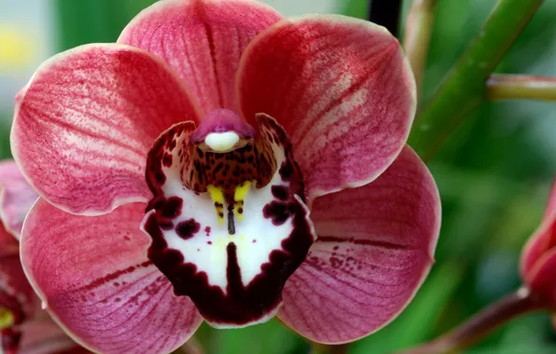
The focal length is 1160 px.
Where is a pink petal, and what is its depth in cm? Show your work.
Pixel: (365, 255)
Endpoints: (307, 337), (424, 166)
Size in the image = sqrt((424 - 307)**2 + (337 - 166)**2) = 207 px
True size ~ 4.0 cm
Distance from the camera = focal length * true size / size in the image = 1160 * 4.0 / 207 = 22.4 cm
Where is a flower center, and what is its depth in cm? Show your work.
Pixel: (227, 216)
Endpoints: (214, 112), (242, 324)
Size in the image = sqrt((242 - 214)**2 + (324 - 112)**2) = 214 px
True size ~ 4.0 cm
Distance from the camera = focal length * true size / size in the image = 1160 * 4.0 / 214 = 21.7 cm
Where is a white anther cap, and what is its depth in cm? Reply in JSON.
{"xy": [222, 141], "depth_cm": 21.2}
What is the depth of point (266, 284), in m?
0.208
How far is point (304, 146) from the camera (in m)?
0.221
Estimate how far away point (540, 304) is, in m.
0.271
